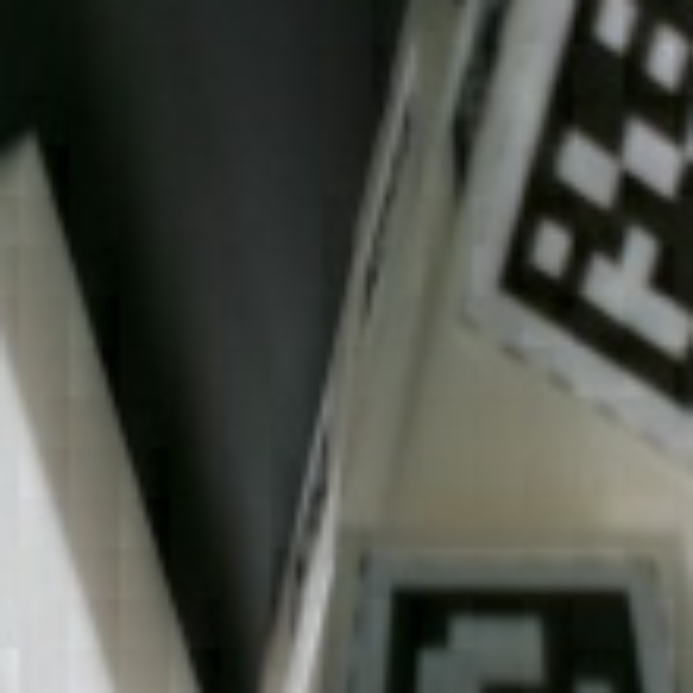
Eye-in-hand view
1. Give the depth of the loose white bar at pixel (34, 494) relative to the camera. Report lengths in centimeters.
17.9 cm
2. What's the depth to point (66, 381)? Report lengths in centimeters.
19.2 cm
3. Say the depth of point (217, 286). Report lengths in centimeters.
20.1 cm
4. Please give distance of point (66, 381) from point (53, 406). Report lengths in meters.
0.007 m
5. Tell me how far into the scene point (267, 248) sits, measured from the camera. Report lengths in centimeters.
19.8 cm
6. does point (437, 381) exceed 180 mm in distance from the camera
No
